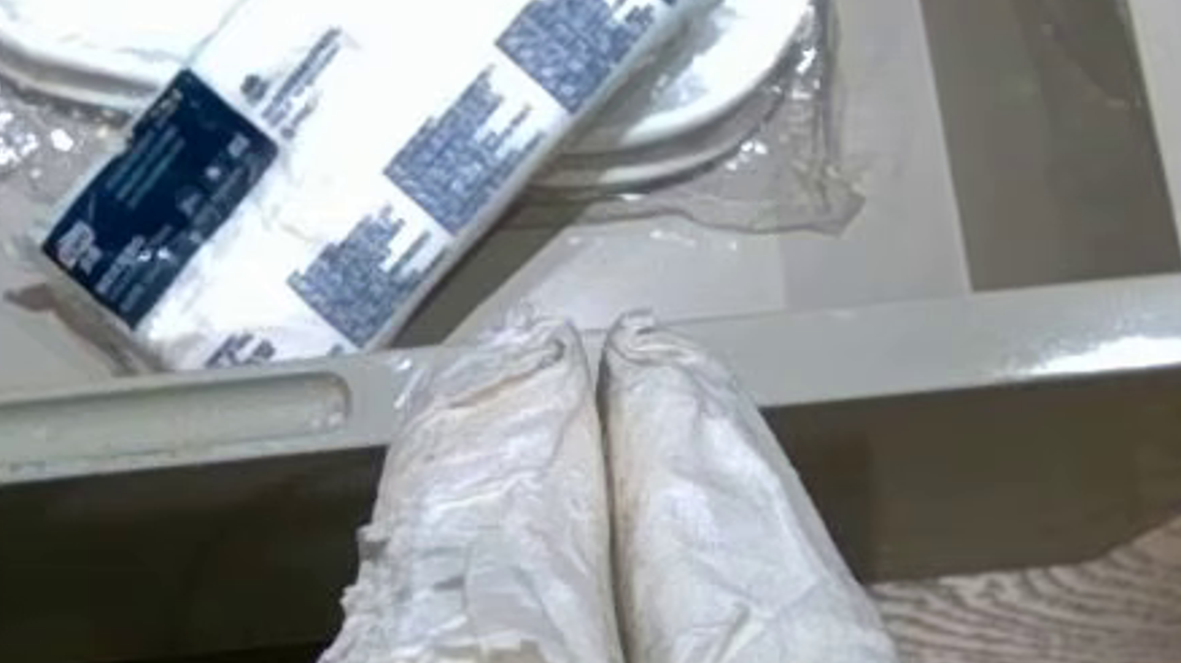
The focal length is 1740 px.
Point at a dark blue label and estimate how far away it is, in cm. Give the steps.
Pixel: (187, 163)
Opposite edges: (83, 287), (232, 106)
Size in the image = √((232 - 83)² + (287 - 106)²) = 234 px
Real size ≈ 6.5 cm
Depth = focal length × real size / size in the image = 1740 × 6.5 / 234 = 48.3 cm
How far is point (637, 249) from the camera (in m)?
0.51
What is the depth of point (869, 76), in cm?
52.3
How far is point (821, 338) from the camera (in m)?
0.30
